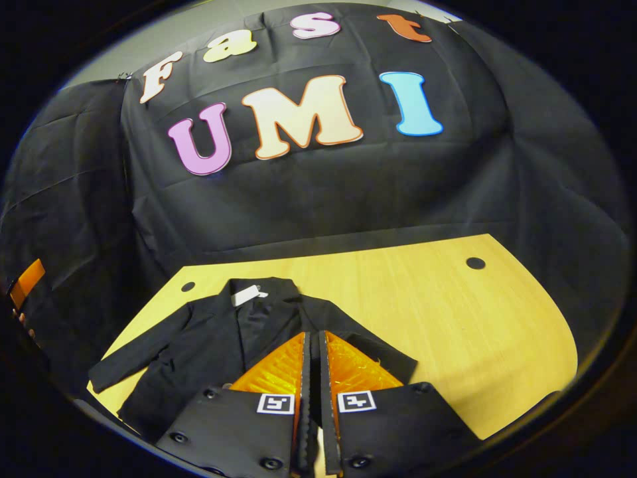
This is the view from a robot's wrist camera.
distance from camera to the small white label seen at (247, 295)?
around 506 millimetres
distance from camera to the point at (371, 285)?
around 476 millimetres
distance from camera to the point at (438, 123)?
around 601 millimetres
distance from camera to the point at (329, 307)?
around 422 millimetres
